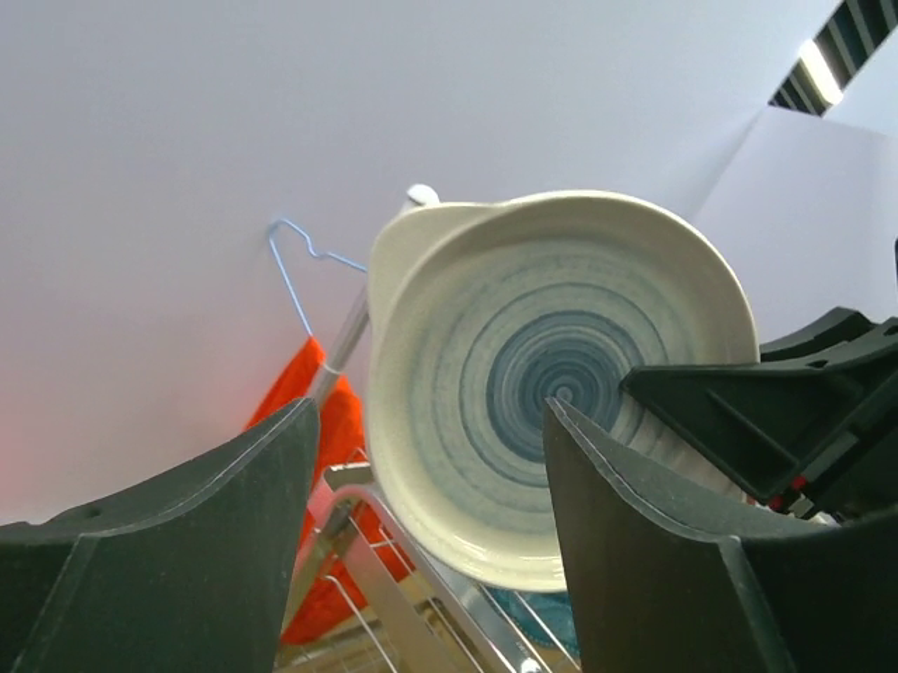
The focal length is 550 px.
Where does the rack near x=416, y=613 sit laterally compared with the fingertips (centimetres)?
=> left 1.6 centimetres
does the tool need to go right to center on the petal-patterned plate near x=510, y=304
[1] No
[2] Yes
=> 2
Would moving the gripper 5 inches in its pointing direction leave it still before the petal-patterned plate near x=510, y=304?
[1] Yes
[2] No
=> 2
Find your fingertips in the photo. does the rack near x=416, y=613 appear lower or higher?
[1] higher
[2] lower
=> 2
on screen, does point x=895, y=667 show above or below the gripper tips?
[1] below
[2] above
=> 1
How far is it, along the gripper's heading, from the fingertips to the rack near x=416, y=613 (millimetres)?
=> 6 millimetres
